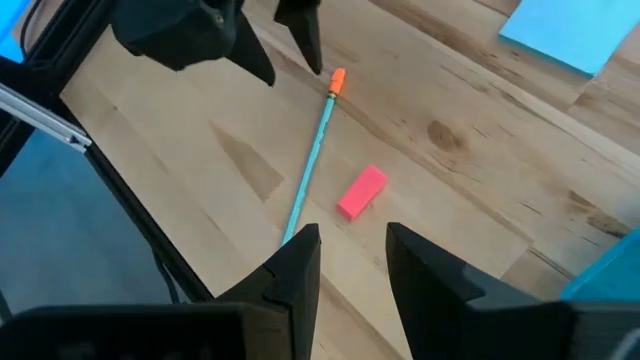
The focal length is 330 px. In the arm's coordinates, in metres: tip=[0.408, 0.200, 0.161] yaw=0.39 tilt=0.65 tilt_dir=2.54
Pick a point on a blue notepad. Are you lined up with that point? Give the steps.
Blue notepad: at (576, 30)
Spot straight below the gripper: (419, 237)
Gap right in the image ≈ 0.121 m
Gap up in the image ≈ 0.153 m
Image right, in the arm's axes = (cos(yaw), sin(yaw)) = (cos(0.39), sin(0.39)) = (0.925, 0.380)
Image up, in the arm's axes = (-sin(yaw), cos(yaw)) = (-0.380, 0.925)
Move = gap right · image right + gap up · image up = 0.121 · (0.925, 0.380) + 0.153 · (-0.380, 0.925) = (0.054, 0.188) m
Goal = tip + move = (0.408, 0.200) + (0.054, 0.188) = (0.462, 0.388) m
Distance to move = √(0.054² + 0.188²) = 0.196 m
Lined up (within 0.02 m)? 0.196 ≥ 0.02, so no
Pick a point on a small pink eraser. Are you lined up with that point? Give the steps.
Small pink eraser: at (370, 183)
Spot straight below the gripper: (419, 237)
Gap right in the image ≈ -0.038 m
Gap up in the image ≈ 0.045 m
Image right, in the arm's axes = (cos(yaw), sin(yaw)) = (cos(0.39), sin(0.39)) = (0.925, 0.380)
Image up, in the arm's axes = (-sin(yaw), cos(yaw)) = (-0.380, 0.925)
Move = gap right · image right + gap up · image up = -0.038 · (0.925, 0.380) + 0.045 · (-0.380, 0.925) = (-0.052, 0.027) m
Goal = tip + move = (0.408, 0.200) + (-0.052, 0.027) = (0.356, 0.227) m
Distance to move = √((-0.052)² + 0.027²) = 0.059 m
Lined up (within 0.02 m)? 0.059 ≥ 0.02, so no
